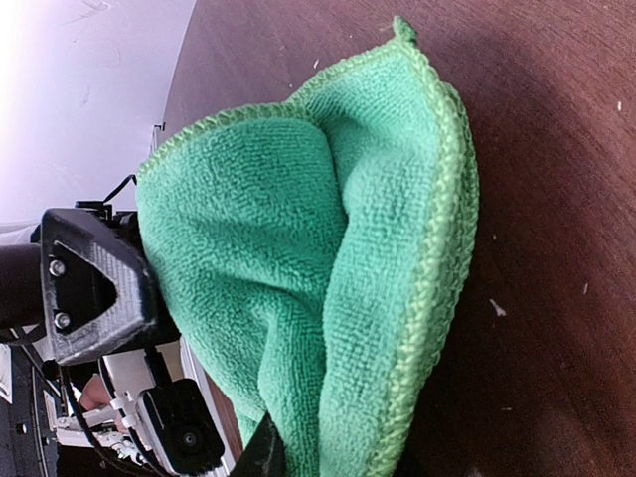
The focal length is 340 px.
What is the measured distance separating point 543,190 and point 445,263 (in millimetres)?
31

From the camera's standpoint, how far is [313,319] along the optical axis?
83 millimetres

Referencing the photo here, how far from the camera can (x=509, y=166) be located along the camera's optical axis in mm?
73

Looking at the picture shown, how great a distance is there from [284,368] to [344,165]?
0.178ft

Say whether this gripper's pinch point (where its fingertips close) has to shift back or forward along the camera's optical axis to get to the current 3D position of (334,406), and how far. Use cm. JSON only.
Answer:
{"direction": "back", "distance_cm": 2.6}

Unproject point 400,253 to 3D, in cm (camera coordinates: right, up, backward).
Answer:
(1.6, -0.4, -6.7)

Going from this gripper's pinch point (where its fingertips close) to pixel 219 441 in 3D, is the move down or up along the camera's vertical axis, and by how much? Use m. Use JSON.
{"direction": "down", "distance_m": 0.058}

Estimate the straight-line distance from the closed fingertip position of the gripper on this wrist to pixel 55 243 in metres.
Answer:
0.124

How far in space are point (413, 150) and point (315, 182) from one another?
2.9 centimetres

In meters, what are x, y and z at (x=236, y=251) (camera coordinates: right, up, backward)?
(-0.022, -0.004, -0.084)

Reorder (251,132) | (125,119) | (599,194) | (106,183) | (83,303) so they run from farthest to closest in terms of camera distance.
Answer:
(106,183), (125,119), (83,303), (251,132), (599,194)

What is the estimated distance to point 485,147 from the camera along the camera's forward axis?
0.078 metres

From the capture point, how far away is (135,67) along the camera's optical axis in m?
0.440

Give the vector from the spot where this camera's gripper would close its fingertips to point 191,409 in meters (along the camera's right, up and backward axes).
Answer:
(-0.072, -0.039, -0.063)

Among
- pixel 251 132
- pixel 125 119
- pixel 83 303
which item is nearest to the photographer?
pixel 251 132

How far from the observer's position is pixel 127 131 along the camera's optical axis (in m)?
0.540

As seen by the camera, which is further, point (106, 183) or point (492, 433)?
point (106, 183)

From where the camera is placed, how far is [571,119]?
2.31 inches

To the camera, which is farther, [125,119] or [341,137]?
[125,119]

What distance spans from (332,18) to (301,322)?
12.8 centimetres

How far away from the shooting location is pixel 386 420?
5.9 cm

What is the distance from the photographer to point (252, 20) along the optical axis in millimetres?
200

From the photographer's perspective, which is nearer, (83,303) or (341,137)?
(341,137)

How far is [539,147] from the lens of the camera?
6.6 centimetres

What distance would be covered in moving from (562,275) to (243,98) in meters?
0.204

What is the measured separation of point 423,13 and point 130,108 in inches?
22.70

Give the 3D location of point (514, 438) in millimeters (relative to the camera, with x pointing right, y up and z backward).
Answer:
(51, -53, -68)
